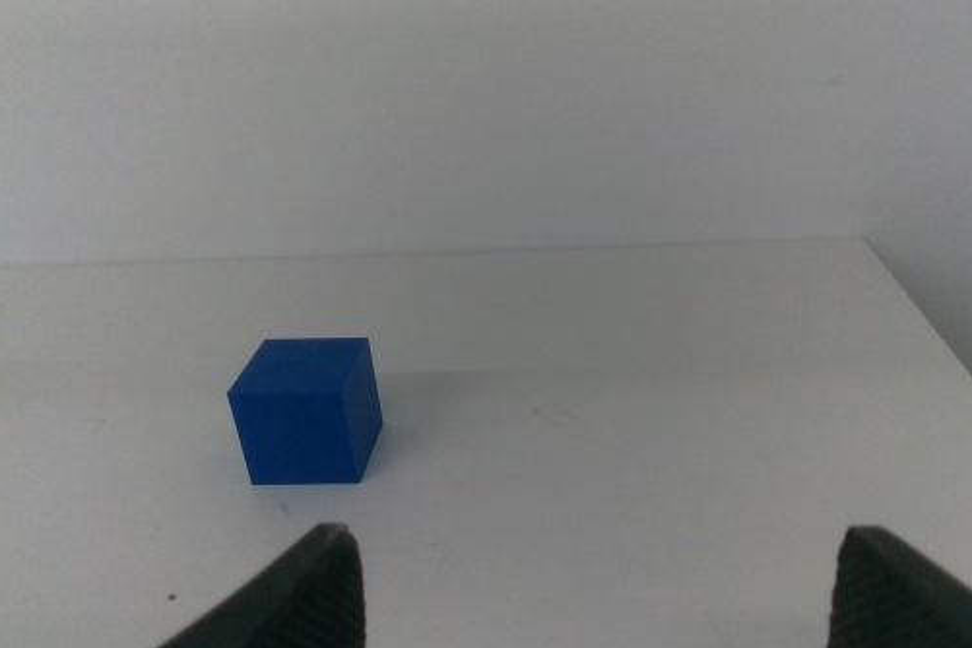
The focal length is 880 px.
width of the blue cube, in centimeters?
6.9 cm.
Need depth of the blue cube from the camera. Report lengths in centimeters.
38.8 cm.
